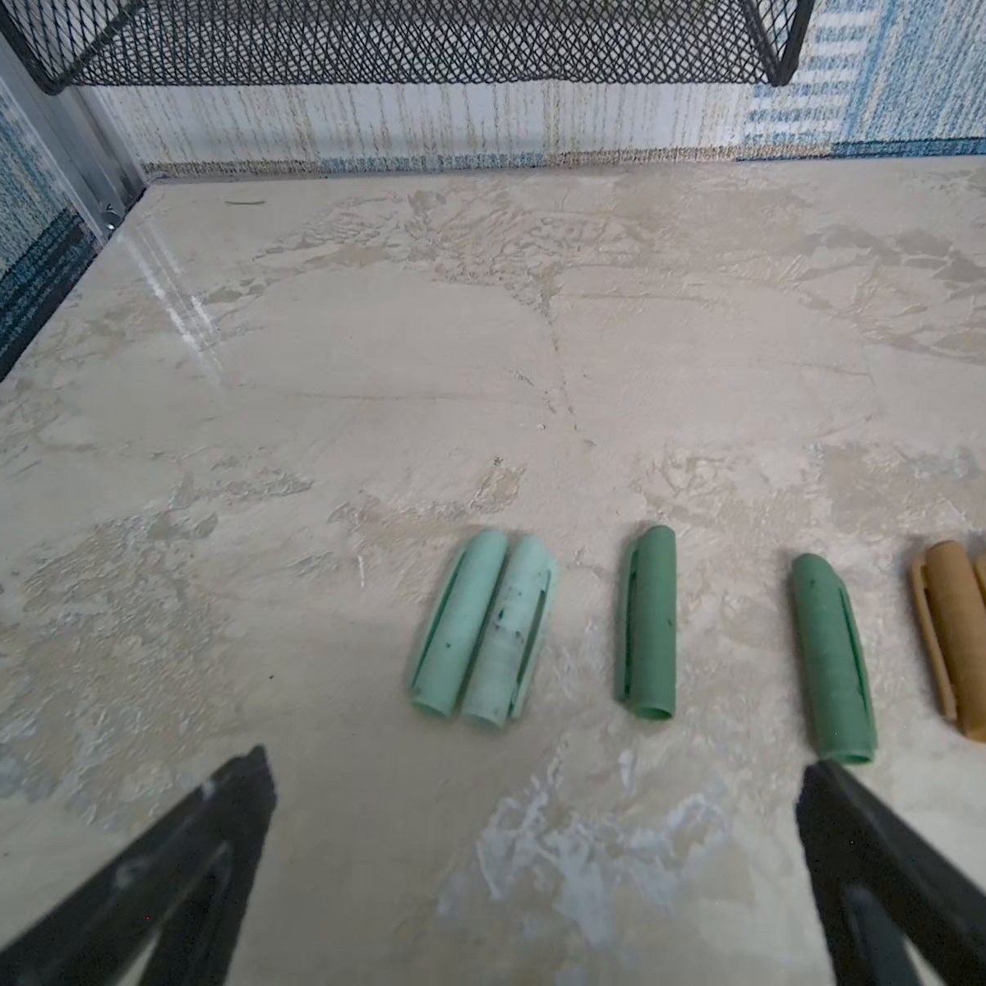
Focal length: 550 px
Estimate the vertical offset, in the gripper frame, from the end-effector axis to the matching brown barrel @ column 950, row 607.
0.9 in down.
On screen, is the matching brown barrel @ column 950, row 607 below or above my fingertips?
Above.
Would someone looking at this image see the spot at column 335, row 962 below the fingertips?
Yes.
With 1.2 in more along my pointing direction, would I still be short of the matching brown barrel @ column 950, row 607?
Yes.
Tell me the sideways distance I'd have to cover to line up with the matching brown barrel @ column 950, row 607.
5.2 in right.
